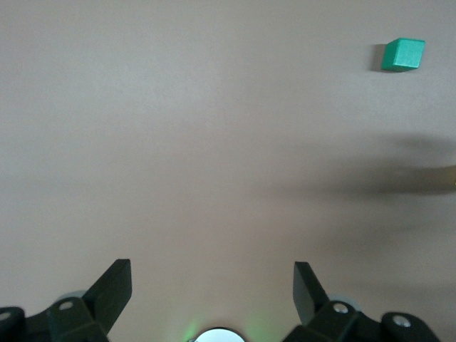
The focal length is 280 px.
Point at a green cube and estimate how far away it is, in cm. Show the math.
Position in the image: (404, 51)
Edges: (400, 71), (405, 39)
Apparent span = √((405 − 400)² + (71 − 39)²) = 32 px
Real span ≈ 5.8 cm
Distance = focal length × real span / apparent span = 280 × 5.8 / 32 = 50.8 cm
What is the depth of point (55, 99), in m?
0.613
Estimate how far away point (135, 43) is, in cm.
57.9
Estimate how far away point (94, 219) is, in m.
0.673
